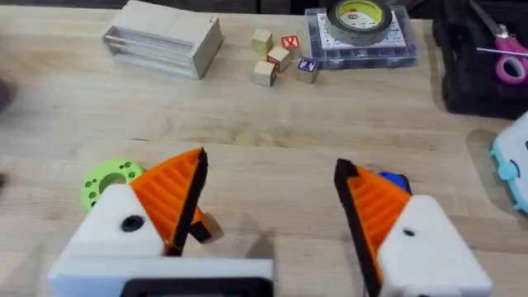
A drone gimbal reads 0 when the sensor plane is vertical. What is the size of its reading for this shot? 61 degrees.
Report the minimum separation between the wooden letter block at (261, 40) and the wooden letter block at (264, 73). 4.9 cm.
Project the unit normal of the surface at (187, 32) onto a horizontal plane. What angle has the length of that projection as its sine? 1 degree.
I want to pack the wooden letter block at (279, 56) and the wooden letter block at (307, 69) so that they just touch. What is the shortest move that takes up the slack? 2.4 cm.
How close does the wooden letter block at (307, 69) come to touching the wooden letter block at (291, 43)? 3.1 cm.
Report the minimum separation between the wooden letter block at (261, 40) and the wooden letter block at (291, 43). 1.8 cm.
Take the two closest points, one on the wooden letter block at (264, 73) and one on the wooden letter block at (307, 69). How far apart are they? 3.4 cm.
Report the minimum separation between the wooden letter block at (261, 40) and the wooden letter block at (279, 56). 2.1 cm.
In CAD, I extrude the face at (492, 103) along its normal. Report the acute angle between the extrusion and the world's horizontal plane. 2 degrees.
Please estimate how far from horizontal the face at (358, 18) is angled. 5 degrees.
